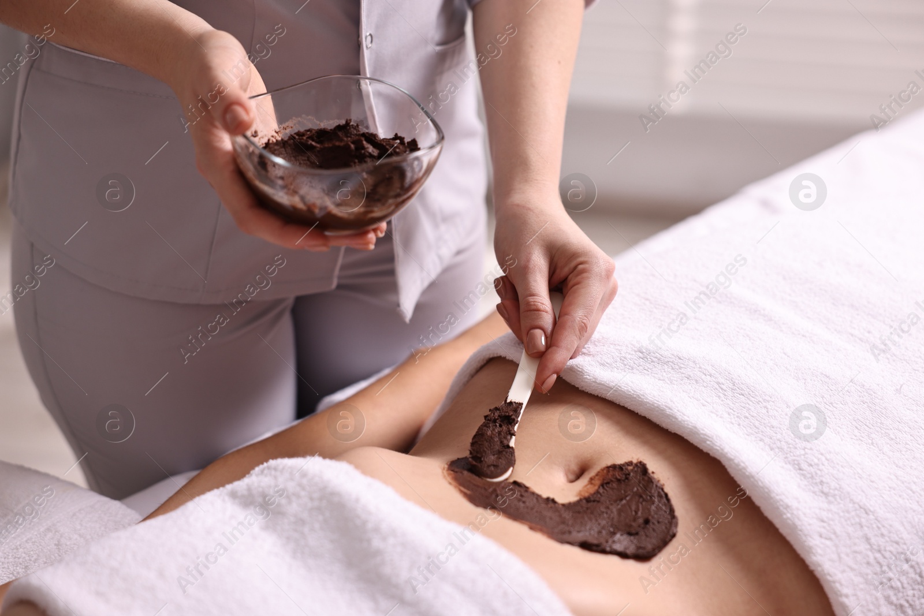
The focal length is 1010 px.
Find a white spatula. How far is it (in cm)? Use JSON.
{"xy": [526, 378], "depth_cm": 70.7}
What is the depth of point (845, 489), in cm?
64.7
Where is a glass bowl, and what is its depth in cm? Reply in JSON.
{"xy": [339, 184], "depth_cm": 59.7}
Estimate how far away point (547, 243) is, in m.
0.729
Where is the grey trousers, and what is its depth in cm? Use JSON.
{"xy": [212, 358], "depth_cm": 81.7}
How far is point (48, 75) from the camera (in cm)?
76.1
